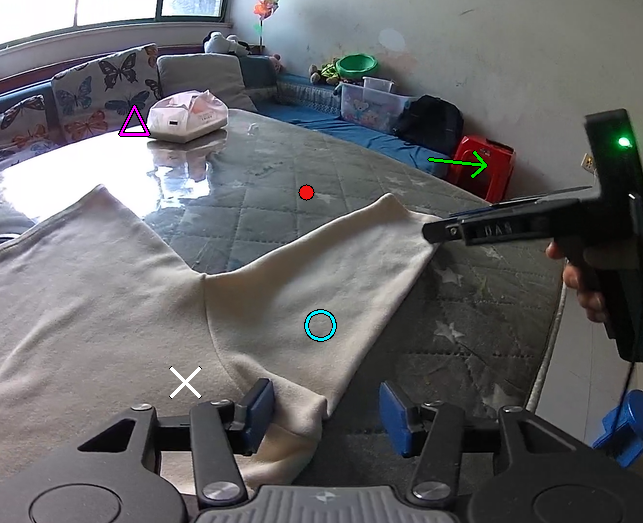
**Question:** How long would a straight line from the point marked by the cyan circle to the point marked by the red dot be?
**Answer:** Estimated: 8.2 inches.

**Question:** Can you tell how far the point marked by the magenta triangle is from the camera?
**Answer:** It's about 63.4 inches away.

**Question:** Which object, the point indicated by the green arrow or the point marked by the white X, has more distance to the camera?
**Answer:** The farther one is the point indicated by the green arrow.

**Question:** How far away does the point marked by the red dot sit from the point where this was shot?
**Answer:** Roughly 15.3 inches.

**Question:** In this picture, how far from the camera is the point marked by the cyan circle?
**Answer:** 8.4 inches, roughly.

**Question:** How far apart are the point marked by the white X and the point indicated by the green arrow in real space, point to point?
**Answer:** They're about 74.2 inches apart.

